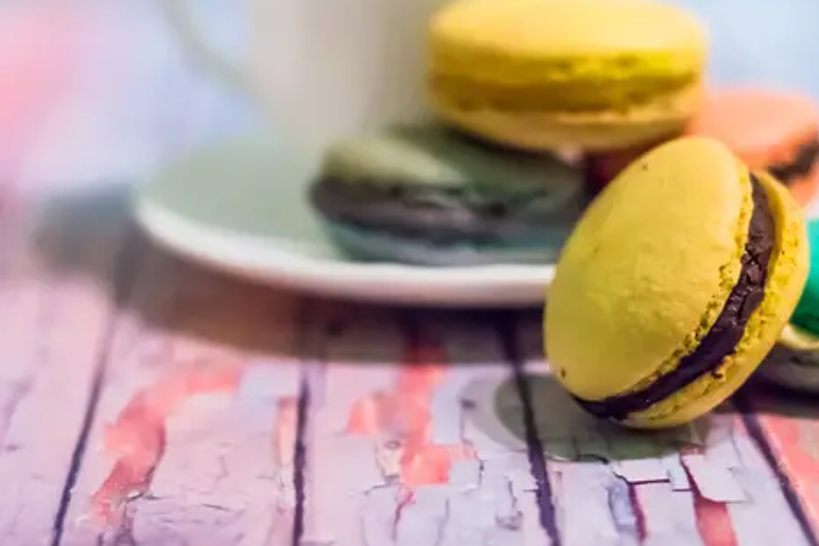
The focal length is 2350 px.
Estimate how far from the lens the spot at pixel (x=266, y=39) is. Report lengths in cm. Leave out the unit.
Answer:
45.2
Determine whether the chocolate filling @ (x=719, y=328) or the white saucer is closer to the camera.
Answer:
chocolate filling
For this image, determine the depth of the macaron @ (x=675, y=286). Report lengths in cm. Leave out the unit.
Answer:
34.7
